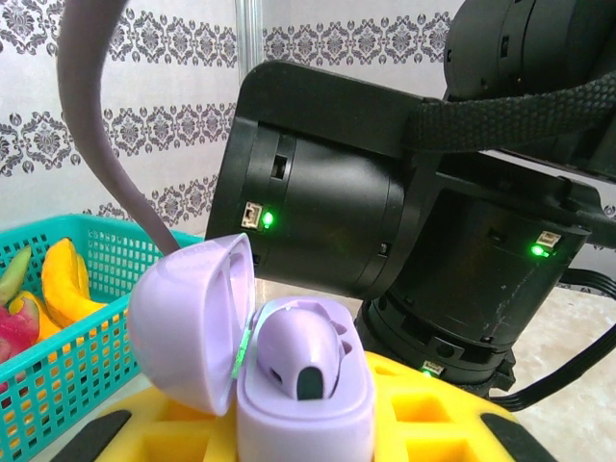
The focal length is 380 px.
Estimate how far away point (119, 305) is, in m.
0.290
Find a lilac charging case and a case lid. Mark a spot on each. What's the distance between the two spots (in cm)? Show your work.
Lilac charging case: pixel (195, 327), depth: about 5.7 cm
Case lid: pixel (191, 305), depth: about 5.8 cm
Difference across the image: about 0.3 cm
Depth difference = 5.8 - 5.7 = 0.1 cm
Total distance = sqrt(difference across the image^2 + depth difference^2) = sqrt(0.3^2 + 0.1^2) = 0.3 cm
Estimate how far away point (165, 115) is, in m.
0.620
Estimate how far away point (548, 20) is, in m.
0.098
